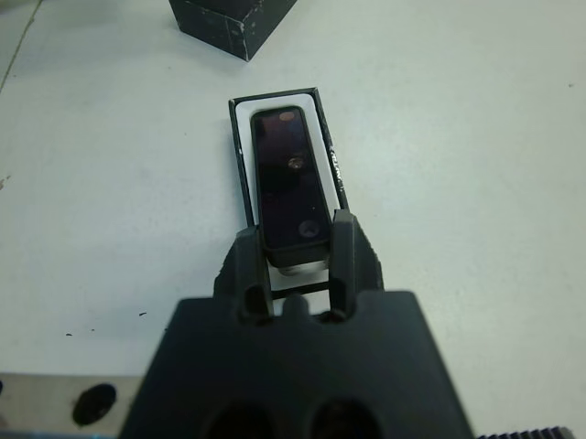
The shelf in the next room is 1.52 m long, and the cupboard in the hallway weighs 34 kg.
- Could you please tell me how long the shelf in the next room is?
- The shelf in the next room is 1.52 m long.
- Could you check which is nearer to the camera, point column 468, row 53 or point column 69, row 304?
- point column 69, row 304
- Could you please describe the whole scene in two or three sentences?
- A black gripper reaches in from the bottom of the picture, with its two fingers around the near end of a glossy dark rectangular device. The device is at an open, white-lined box with black edges on a pale, lightly marked surface. Another black box-like object is partly visible at the top.
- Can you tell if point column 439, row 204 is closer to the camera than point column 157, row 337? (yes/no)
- no
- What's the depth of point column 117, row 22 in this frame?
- about 0.179 m
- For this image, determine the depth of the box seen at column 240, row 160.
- about 0.136 m
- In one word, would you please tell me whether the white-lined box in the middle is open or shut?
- Open
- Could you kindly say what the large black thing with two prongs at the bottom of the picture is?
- A robot-style gripper
